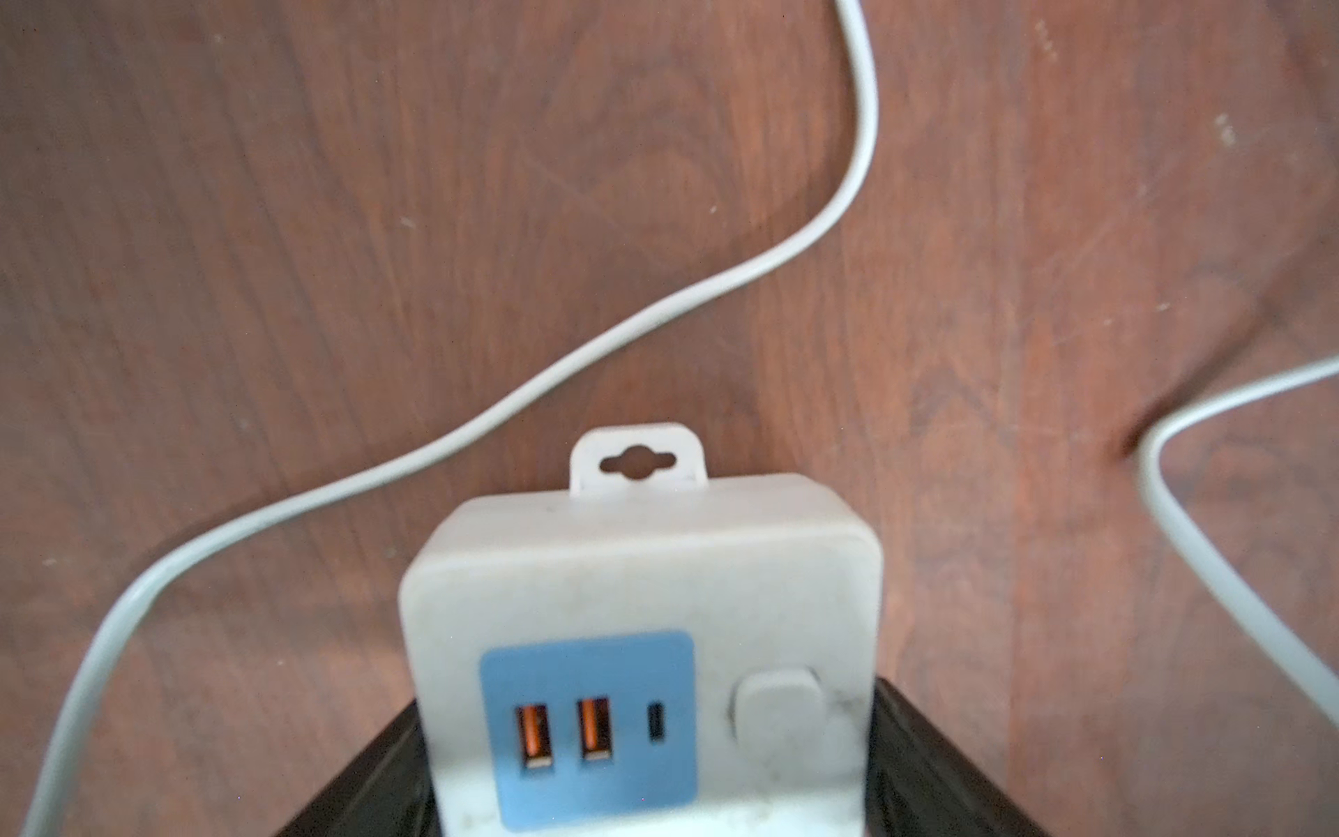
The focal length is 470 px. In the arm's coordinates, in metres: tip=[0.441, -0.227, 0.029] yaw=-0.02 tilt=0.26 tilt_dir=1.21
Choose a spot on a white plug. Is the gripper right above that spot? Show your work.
White plug: pixel (644, 626)
Where the gripper would land: (663, 688)
Gap right in the picture ≈ -0.006 m
Gap up in the picture ≈ 0.029 m
Picture right, in the arm's axes = (cos(yaw), sin(yaw)) = (cos(-0.02), sin(-0.02)) = (1.000, -0.020)
Picture up, in the arm's axes = (-sin(yaw), cos(yaw)) = (0.020, 1.000)
Move = gap right × picture right + gap up × picture up = -0.006 × (1.000, -0.020) + 0.029 × (0.020, 1.000) = (-0.005, 0.029) m
Target = tip + move = (0.441, -0.227) + (-0.005, 0.029) = (0.436, -0.198) m
Distance to move = √((-0.005)² + 0.029²) = 0.029 m
Lined up (within 0.02 m)? 0.029 ≥ 0.02, so no
